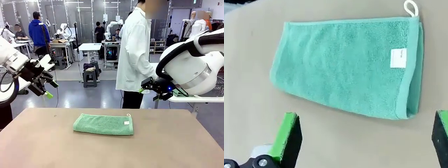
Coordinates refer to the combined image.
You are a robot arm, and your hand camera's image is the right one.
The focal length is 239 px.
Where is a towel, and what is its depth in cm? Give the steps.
Position in the image: (352, 65)
Opposite edges: (344, 111), (349, 20)
Span in the image = sqrt((349 - 344)**2 + (111 - 20)**2) = 91 px
True span ~ 17.3 cm
Depth = focal length * true span / span in the image = 239 * 17.3 / 91 = 45.4 cm
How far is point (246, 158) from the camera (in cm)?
64.4
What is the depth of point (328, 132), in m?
0.466
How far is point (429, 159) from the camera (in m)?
0.346
